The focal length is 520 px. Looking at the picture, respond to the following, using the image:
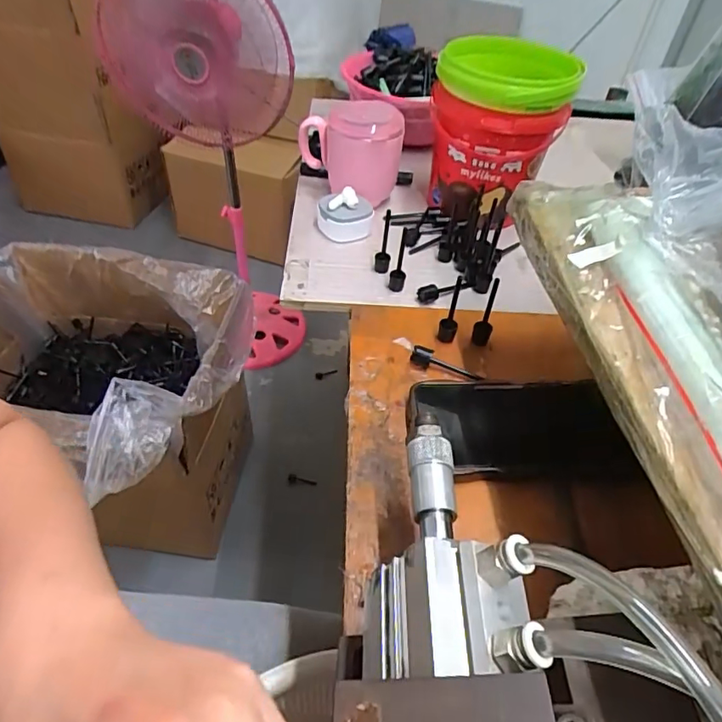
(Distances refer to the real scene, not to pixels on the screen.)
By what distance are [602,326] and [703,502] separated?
0.319ft

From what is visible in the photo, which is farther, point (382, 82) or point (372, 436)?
point (382, 82)

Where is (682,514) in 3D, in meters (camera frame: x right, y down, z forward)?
(0.115, 0.055, 0.185)

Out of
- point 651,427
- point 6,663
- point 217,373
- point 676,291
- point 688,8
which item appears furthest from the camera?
point 688,8

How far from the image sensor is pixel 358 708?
17.0cm

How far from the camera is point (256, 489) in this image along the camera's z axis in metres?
1.14

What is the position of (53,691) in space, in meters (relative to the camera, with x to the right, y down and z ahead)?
(-0.098, 0.106, 0.165)

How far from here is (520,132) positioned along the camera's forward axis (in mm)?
472

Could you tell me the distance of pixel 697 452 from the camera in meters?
0.19

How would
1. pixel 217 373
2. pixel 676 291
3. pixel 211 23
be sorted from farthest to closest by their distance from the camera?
pixel 211 23
pixel 217 373
pixel 676 291

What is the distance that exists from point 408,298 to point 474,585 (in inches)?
11.95

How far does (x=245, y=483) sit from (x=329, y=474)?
0.624 feet

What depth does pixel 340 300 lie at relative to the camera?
46.8 centimetres

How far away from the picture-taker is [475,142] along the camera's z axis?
490 millimetres

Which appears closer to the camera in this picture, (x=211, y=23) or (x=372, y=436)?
(x=372, y=436)

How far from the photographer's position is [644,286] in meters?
0.25

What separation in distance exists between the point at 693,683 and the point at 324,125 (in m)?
0.53

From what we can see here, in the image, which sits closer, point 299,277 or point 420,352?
point 420,352

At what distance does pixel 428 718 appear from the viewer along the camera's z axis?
164 mm

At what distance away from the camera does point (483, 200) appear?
1.732 feet

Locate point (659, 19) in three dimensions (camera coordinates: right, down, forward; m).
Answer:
(0.793, -0.908, 1.370)

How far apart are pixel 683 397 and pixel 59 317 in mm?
1087

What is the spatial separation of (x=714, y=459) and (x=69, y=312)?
1.09 m
